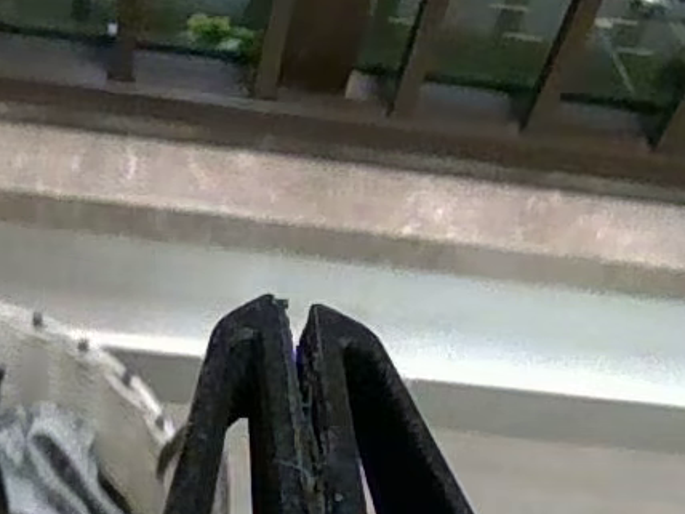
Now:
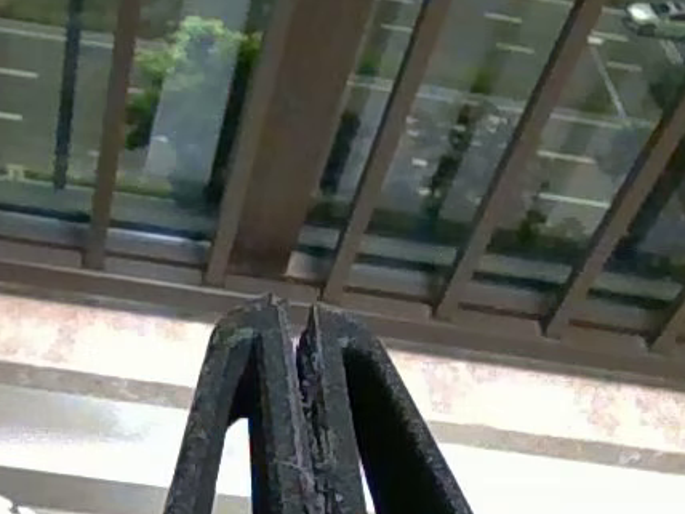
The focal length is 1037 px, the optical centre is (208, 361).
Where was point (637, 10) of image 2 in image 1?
out of view
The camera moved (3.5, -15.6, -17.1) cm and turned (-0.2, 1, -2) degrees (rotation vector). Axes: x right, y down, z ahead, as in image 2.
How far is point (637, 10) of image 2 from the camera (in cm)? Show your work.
Match in image 1: out of view, so can't triangulate
Depth ≈ 90.9 cm
